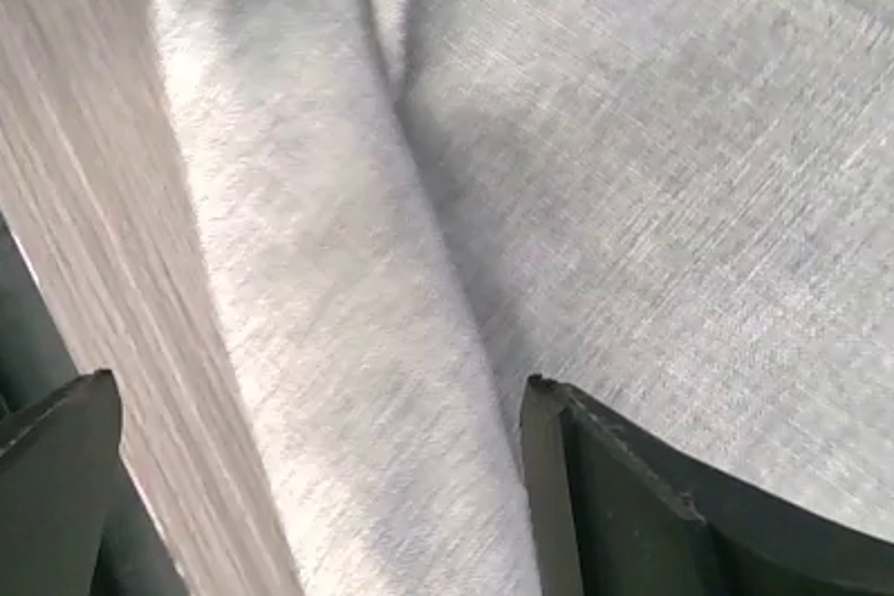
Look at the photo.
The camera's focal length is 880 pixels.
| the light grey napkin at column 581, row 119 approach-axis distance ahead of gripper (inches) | 3.0 |
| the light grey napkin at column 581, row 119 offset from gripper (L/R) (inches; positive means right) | +2.3 |
